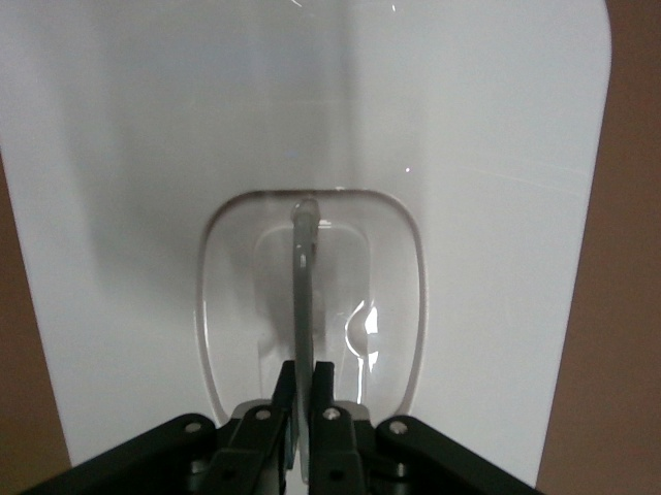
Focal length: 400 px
Relative to the camera, is the surface at <244, 408> farther off than the surface at <547, 45>? Answer: No.
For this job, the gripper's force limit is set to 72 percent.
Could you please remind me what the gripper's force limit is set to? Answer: The gripper's force limit is set to 72 percent.
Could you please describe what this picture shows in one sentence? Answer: A black robotic gripper holds a thin grey upright piece above a glossy white surface with a rounded recessed or raised outline, with brown areas visible on both sides.
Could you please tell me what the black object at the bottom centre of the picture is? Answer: It is a gripper with black jaws and visible screws.
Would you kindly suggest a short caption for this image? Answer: Gripper at a glossy white object
